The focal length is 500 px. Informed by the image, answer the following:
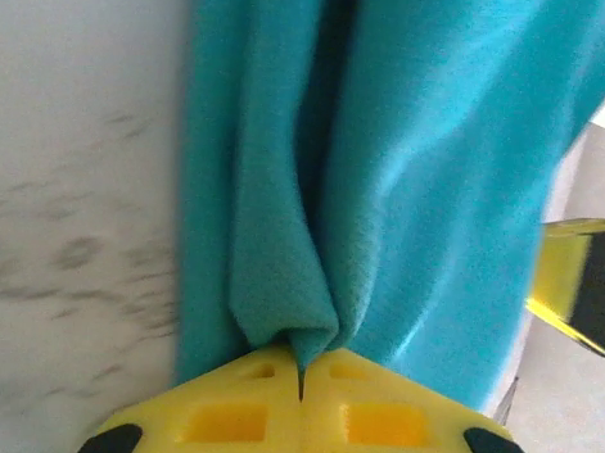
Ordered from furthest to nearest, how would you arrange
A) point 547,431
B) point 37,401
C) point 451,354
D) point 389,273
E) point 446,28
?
point 547,431 > point 451,354 > point 389,273 > point 446,28 > point 37,401

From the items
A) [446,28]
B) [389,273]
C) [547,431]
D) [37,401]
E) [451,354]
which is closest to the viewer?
[37,401]

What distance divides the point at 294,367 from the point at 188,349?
18 mm

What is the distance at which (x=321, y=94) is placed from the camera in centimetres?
8.7

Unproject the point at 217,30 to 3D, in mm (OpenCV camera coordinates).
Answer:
(-12, -27, 69)

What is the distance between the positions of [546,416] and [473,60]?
745mm

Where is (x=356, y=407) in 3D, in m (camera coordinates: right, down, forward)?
(0.008, 0.026, 0.072)

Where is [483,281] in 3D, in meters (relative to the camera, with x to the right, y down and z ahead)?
(0.049, 0.015, 0.138)

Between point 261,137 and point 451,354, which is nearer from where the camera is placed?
point 261,137

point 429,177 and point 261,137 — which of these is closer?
point 261,137

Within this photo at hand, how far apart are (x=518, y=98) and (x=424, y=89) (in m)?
0.052

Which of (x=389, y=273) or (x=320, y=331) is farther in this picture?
(x=389, y=273)

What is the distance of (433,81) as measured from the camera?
88 mm

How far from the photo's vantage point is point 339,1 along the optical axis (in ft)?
0.268

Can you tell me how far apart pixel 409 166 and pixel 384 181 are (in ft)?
0.067

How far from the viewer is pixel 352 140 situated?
88 mm

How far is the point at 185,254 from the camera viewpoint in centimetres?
7.6

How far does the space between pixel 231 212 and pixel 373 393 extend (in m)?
0.035

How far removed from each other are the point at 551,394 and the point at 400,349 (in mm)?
697

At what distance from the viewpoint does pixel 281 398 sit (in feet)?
0.236

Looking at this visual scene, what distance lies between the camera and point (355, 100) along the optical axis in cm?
8.7

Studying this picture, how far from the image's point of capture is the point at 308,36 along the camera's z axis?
76 millimetres

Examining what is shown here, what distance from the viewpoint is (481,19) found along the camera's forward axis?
3.57 inches
